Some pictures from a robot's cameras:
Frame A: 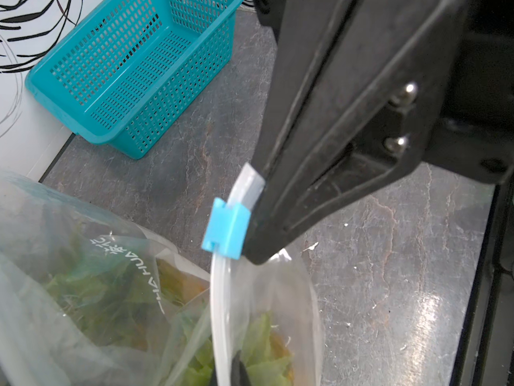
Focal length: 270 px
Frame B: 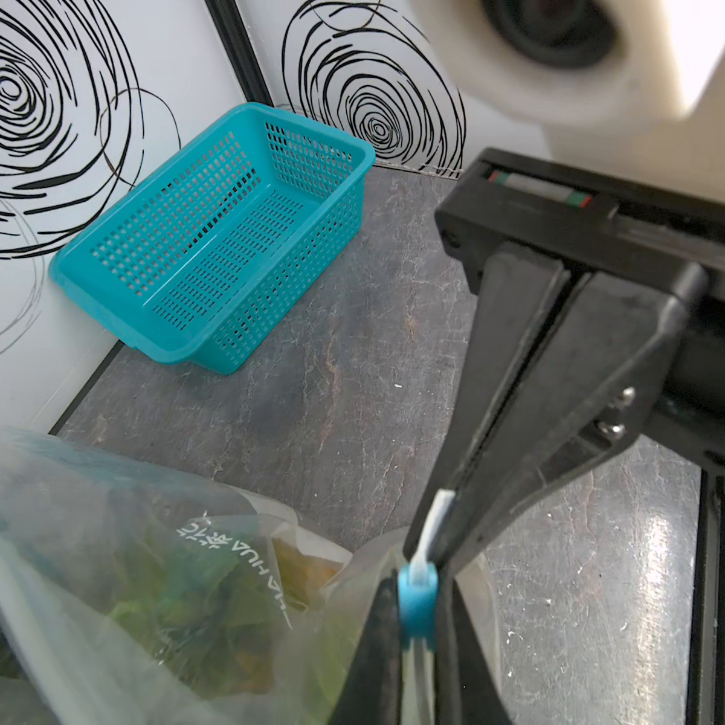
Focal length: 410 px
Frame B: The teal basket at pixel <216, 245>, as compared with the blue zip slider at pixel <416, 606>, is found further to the left in the image.
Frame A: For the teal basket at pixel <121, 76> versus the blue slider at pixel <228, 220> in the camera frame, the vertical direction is up.
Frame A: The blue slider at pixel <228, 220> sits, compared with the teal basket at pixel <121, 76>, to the right in the photo.
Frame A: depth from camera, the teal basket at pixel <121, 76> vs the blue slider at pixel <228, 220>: farther
